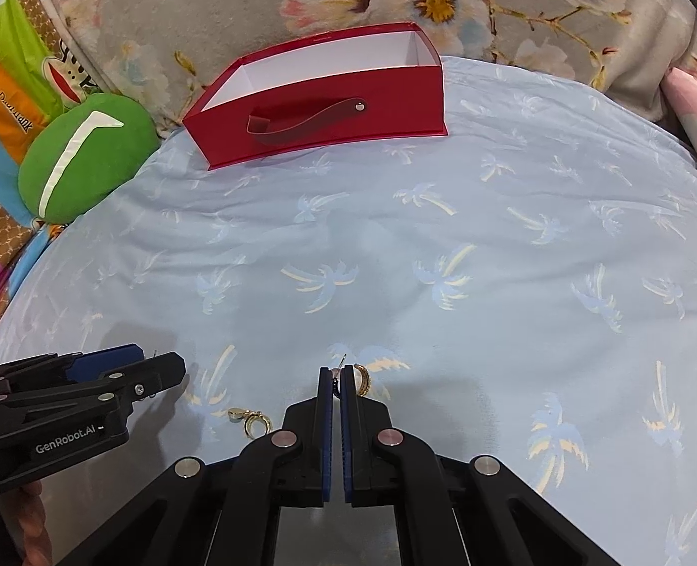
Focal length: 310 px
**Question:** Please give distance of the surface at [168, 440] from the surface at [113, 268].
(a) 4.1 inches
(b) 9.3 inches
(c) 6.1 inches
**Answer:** b

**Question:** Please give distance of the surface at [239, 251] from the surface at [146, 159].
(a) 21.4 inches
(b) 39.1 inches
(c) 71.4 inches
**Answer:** a

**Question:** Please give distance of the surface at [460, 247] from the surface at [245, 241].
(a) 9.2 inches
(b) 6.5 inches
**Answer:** b

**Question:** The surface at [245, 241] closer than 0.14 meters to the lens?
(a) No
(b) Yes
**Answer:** a

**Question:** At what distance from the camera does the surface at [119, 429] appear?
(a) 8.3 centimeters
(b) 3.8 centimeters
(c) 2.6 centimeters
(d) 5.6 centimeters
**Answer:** a

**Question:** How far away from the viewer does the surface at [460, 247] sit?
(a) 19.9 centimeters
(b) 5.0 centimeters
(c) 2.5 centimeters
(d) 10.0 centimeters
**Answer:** a

